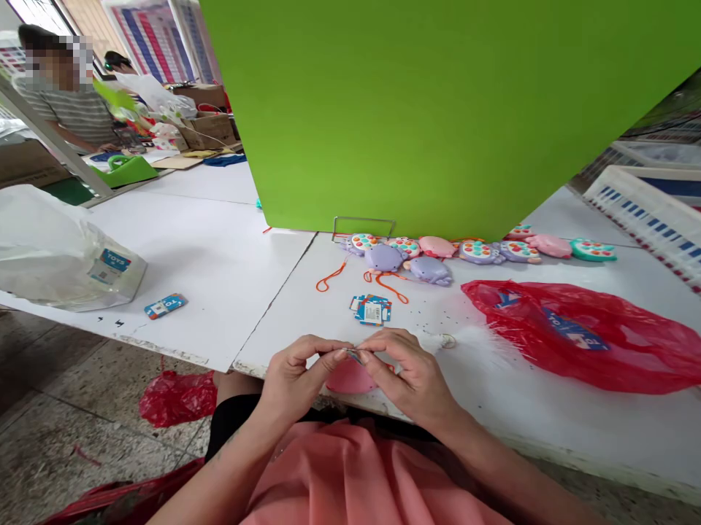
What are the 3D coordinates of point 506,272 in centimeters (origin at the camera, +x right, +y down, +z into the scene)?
(33.7, 2.7, 56.3)

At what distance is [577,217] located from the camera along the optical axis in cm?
77.6

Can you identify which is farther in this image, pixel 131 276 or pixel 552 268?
pixel 552 268

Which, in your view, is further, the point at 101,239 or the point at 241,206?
the point at 241,206

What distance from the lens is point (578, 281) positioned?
0.561 m

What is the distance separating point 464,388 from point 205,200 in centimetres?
96.1

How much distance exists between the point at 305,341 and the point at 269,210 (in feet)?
1.466

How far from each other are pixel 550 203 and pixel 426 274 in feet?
2.150

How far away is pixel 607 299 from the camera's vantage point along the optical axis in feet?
1.332

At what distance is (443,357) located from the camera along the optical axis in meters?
0.389

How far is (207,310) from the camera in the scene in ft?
1.346

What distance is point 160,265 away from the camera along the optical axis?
0.488 meters

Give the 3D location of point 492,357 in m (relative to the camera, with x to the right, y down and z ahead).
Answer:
(0.220, 0.201, 0.404)

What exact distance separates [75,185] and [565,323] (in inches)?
70.44

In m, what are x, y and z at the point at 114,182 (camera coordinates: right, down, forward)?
(-0.899, -0.410, 0.732)

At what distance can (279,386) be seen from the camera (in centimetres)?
21.5

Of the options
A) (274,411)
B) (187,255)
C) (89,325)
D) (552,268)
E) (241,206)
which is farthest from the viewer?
(241,206)

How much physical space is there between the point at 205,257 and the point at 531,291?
687mm

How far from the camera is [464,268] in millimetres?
561

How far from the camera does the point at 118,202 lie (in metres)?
0.679

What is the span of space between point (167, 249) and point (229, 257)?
0.182 metres

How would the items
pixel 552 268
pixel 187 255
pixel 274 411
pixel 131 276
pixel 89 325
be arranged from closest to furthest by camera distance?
pixel 274 411, pixel 89 325, pixel 131 276, pixel 187 255, pixel 552 268
